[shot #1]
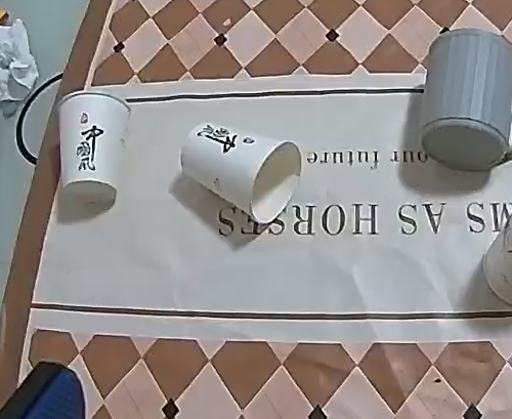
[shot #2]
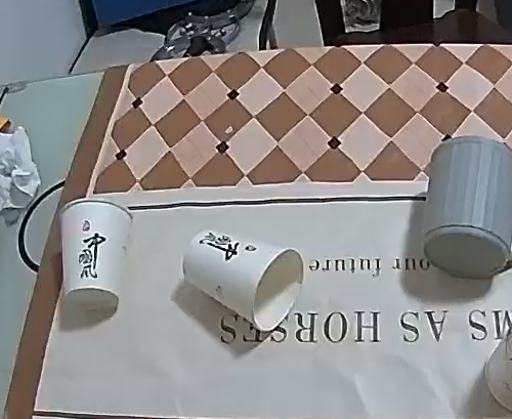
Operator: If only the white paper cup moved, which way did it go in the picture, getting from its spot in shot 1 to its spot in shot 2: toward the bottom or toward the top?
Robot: Toward the bottom
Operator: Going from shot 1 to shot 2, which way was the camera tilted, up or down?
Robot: Up
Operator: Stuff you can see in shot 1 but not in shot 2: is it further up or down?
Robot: Down
